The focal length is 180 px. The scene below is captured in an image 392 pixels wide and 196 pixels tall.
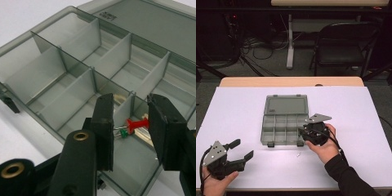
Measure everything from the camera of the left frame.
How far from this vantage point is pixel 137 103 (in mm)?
152

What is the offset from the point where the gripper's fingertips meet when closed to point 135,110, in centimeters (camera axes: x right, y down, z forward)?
(1.5, 0.4, 5.6)

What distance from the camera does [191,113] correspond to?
0.133 m

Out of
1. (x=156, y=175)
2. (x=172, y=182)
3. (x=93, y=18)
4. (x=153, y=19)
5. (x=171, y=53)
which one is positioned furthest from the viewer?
(x=153, y=19)

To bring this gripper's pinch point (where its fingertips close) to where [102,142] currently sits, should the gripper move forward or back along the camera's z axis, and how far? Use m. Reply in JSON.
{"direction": "back", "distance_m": 0.045}

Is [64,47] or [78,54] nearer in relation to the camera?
[64,47]

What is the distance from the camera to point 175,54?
16.5 centimetres

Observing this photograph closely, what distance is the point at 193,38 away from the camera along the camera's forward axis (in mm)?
233

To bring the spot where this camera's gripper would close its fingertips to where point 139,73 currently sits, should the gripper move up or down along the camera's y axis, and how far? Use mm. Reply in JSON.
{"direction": "up", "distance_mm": 37}

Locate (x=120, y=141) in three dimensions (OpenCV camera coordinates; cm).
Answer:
(2.2, 4.2, 16.7)

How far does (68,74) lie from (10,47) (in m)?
0.068

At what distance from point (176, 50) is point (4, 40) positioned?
246 mm

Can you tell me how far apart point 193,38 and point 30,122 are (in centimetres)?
23.2

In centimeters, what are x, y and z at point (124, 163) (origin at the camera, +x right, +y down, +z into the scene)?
(2.4, 5.9, 15.6)

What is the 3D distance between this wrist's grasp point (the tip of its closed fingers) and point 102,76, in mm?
61

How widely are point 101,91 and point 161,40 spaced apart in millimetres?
121

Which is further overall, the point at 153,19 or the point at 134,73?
the point at 153,19

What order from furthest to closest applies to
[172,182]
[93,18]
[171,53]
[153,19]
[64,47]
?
1. [153,19]
2. [93,18]
3. [64,47]
4. [171,53]
5. [172,182]

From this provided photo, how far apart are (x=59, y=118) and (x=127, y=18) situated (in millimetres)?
191

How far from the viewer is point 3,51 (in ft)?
0.652

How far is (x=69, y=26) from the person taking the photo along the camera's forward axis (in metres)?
0.240

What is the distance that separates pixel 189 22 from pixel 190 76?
0.113 metres

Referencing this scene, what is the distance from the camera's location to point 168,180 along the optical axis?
0.144 metres

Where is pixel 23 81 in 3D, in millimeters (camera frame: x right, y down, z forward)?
(-72, -16, 181)

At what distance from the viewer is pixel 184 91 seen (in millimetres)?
188

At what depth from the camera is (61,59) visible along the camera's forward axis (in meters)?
0.202
